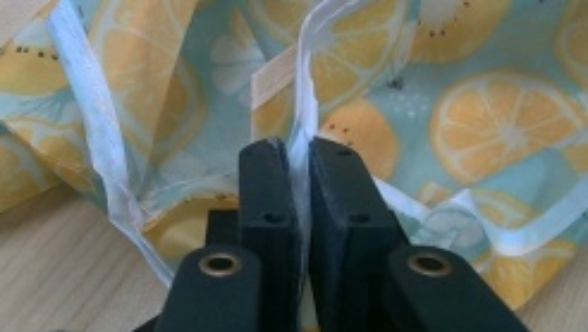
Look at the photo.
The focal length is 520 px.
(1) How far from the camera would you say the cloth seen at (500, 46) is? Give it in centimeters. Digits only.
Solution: 17.5
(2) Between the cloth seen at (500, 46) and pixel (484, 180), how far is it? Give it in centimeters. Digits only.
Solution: 5.0
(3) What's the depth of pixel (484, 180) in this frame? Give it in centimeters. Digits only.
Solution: 15.5
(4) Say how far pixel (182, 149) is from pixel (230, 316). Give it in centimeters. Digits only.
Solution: 10.7
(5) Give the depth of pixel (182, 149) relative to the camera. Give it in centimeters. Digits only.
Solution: 16.2
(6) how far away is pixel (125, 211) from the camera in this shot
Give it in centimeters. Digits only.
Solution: 13.3
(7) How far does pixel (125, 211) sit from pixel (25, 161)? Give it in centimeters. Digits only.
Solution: 5.0
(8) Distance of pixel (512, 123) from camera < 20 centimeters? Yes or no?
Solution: Yes
